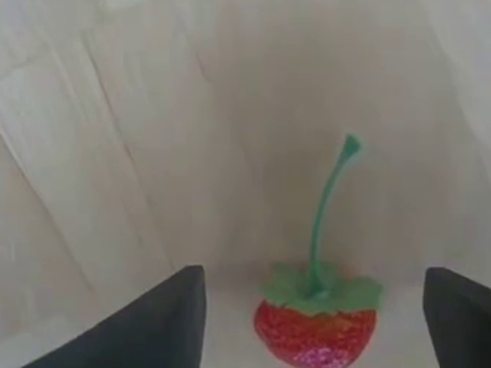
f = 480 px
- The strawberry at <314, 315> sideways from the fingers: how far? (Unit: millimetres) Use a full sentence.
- The left/right displacement of the strawberry at <314, 315> relative to the tool tip is 2 mm right.
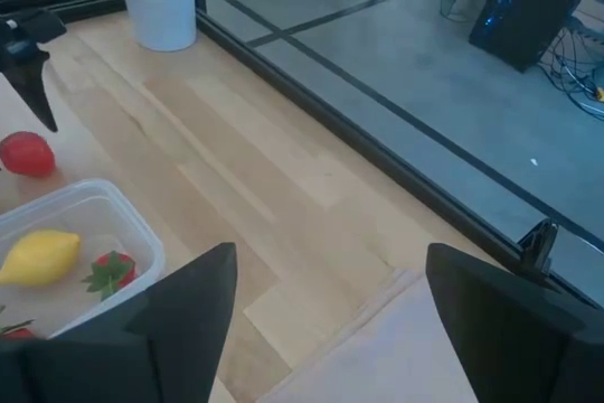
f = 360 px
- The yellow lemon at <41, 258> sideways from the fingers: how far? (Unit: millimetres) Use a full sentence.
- The left/right displacement of the yellow lemon at <41, 258> relative to the tool tip is 223 mm left.
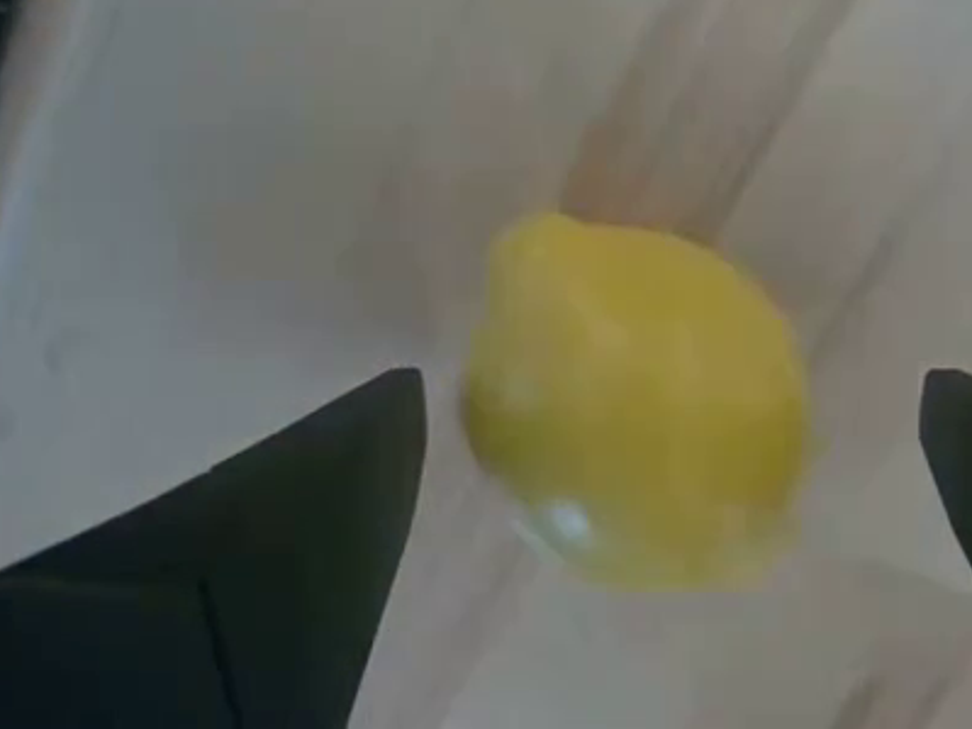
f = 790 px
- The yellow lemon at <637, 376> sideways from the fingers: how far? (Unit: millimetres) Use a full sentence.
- The left/right displacement of the yellow lemon at <637, 376> relative to the tool tip is 7 mm left.
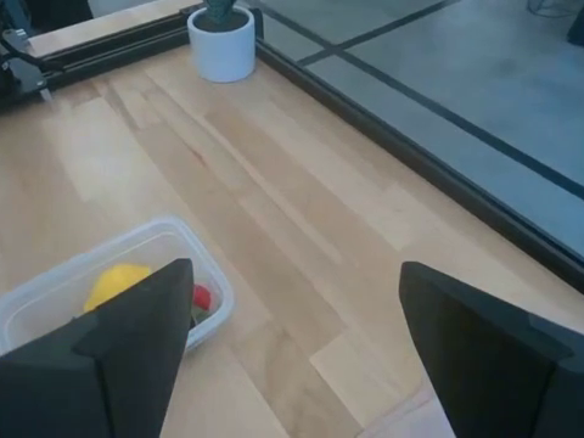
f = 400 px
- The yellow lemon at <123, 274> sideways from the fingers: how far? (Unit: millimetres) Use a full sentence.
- The left/right displacement of the yellow lemon at <123, 274> relative to the tool tip is 132 mm left.
